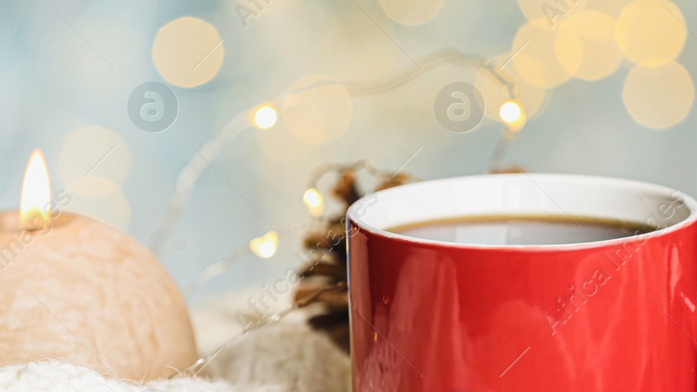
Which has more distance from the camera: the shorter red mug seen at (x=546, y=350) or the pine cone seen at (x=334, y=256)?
The pine cone, I'd say.
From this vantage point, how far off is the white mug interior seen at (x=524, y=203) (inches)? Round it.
That's 19 in.
